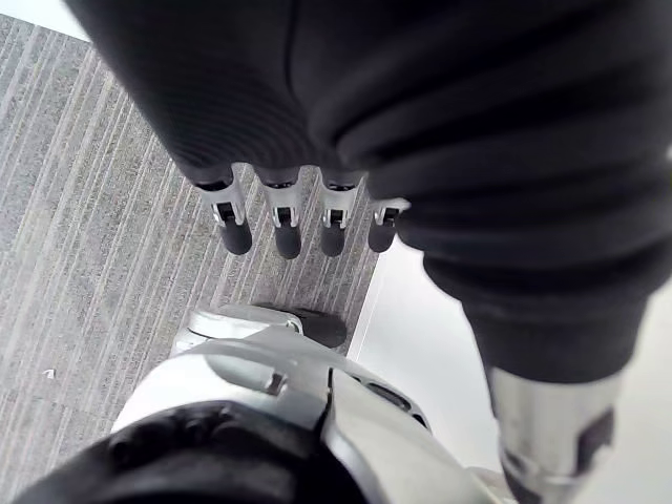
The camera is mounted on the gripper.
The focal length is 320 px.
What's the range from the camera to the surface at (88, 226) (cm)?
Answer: 55.9 cm
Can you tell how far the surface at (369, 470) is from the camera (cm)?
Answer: 6.5 cm
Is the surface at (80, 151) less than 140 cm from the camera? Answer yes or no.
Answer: Yes
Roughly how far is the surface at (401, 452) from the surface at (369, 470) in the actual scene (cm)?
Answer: 1.1 cm
